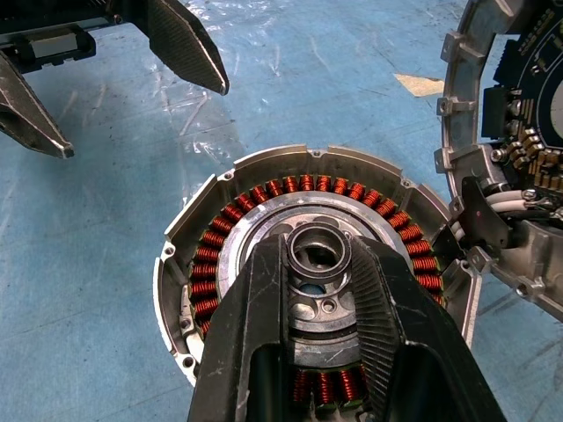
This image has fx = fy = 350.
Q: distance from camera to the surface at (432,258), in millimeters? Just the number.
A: 108
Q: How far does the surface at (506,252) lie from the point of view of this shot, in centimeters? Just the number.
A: 8.7
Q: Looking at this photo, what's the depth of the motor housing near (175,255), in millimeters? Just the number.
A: 104
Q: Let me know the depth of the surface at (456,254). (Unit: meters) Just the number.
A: 0.103
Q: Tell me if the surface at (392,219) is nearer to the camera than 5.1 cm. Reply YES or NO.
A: NO.
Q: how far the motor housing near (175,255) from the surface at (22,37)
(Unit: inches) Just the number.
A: 4.6
